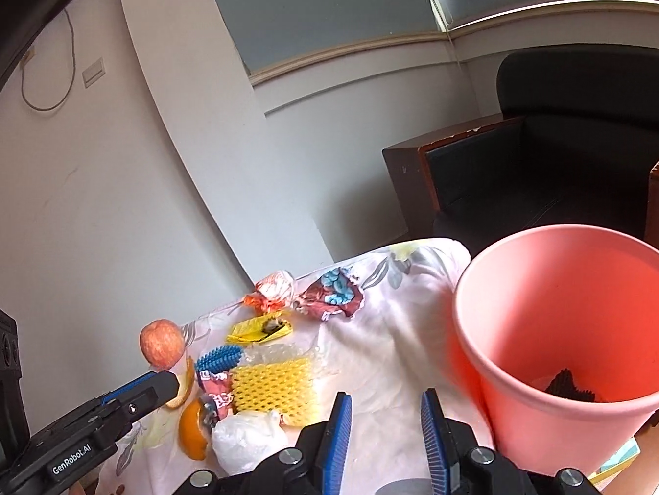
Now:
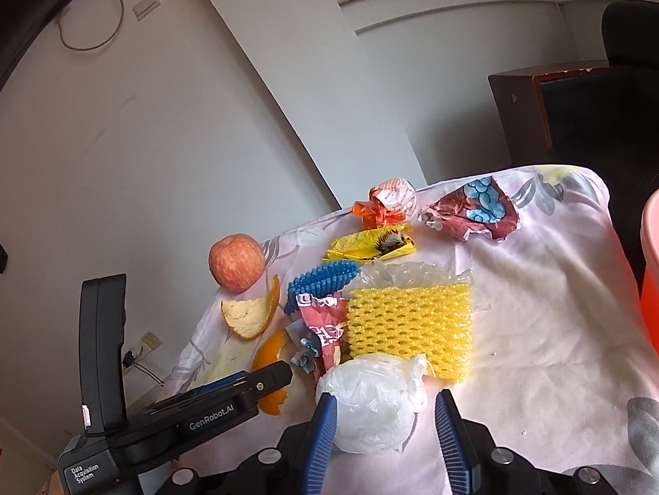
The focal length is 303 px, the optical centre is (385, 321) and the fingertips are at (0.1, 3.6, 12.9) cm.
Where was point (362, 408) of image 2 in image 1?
[237, 445]
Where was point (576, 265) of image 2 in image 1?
[402, 330]
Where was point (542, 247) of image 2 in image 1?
[380, 319]
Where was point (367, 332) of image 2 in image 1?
[247, 397]
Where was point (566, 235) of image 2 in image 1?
[404, 305]
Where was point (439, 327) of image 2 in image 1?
[291, 390]
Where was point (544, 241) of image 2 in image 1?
[383, 314]
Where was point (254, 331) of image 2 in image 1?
[178, 401]
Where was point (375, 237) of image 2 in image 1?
[260, 323]
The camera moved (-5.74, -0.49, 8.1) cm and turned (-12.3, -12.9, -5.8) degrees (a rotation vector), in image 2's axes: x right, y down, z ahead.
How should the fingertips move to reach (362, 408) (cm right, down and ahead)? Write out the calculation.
Match in image 1: (237, 445)
Lens distortion: too large to triangulate
Estimated depth ≈ 14.2 cm
Right of the camera = (x - centre x) * depth / focal length = (362 - 385) * 14.2 / 303 = -1.1 cm
Down from the camera = (y - centre y) * depth / focal length = (408 - 321) * 14.2 / 303 = 4.1 cm
Offset = (right, down, depth) - fingertips = (-1.1, 4.1, 14.2) - (0.1, 3.6, 12.9) = (-1.2, 0.5, 1.3) cm
Would closing now pinch that exact spot? maybe
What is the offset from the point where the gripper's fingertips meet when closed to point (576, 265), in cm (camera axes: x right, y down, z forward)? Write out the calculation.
Match in image 1: (402, 330)
Lens distortion: too large to triangulate
Estimated depth ≈ 18.2 cm
Right of the camera ≈ 13.7 cm
Down from the camera ≈ -4.0 cm
Offset = (right, down, depth) - fingertips = (13.7, -4.0, 18.2) - (0.1, 3.6, 12.9) = (13.6, -7.6, 5.3) cm
Would closing now pinch that exact spot? no
